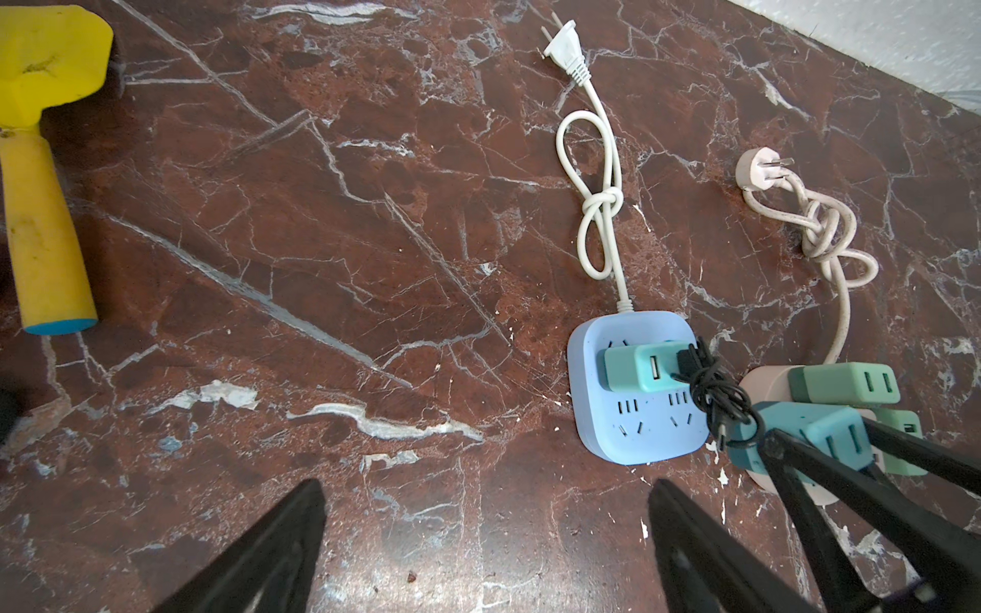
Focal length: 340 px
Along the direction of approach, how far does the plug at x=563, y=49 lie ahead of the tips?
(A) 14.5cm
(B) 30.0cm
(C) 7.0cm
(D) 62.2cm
(B) 30.0cm
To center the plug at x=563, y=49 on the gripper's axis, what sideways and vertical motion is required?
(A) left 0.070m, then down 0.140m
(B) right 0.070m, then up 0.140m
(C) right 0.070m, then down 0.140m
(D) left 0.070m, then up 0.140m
(B) right 0.070m, then up 0.140m
